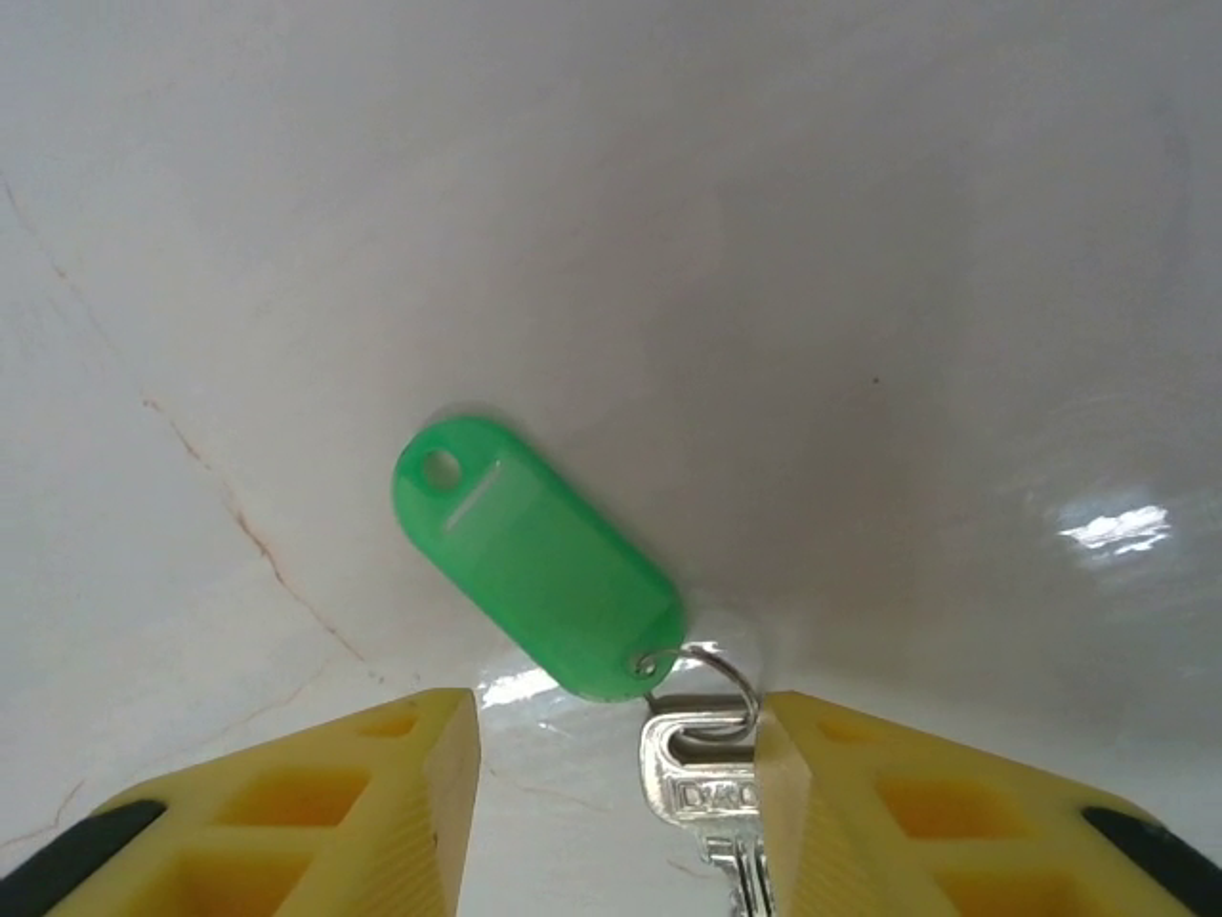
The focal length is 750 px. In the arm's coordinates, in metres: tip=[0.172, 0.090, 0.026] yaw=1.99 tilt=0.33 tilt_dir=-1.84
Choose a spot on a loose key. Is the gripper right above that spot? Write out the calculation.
Loose key: pixel (697, 767)
Spot straight below the gripper: (637, 684)
Error right in the image: about 0.008 m
Error up in the image: about -0.014 m
Image right, in the arm's axes = (cos(yaw), sin(yaw)) = (cos(1.99), sin(1.99)) = (-0.407, 0.913)
Image up, in the arm's axes = (-sin(yaw), cos(yaw)) = (-0.913, -0.407)
Move = error right * image right + error up * image up = 0.008 * (-0.407, 0.913) + (-0.014) * (-0.913, -0.407) = (0.010, 0.013) m
New position = tip + move = (0.172, 0.090) + (0.010, 0.013) = (0.182, 0.103) m
Distance to move = sqrt(0.010^2 + 0.013^2) = 0.016 m
Lined up (within 0.02 m)? 0.016 < 0.02, so yes
